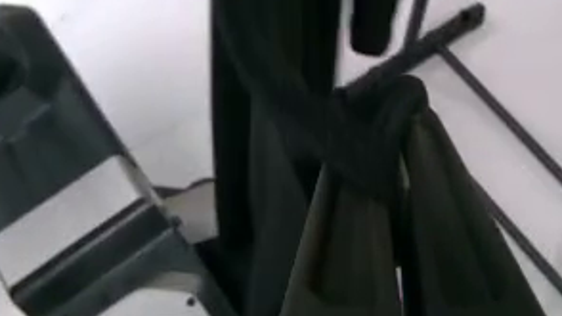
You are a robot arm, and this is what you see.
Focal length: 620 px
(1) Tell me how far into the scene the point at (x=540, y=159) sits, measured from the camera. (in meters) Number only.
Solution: 1.101
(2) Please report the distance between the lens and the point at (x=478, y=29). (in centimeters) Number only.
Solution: 122.1
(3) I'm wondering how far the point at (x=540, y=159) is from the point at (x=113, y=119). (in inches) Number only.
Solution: 30.9
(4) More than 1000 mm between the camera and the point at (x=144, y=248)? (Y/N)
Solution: N
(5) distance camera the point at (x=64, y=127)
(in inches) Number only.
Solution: 23.9
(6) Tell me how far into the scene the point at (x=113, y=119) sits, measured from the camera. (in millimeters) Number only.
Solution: 1160
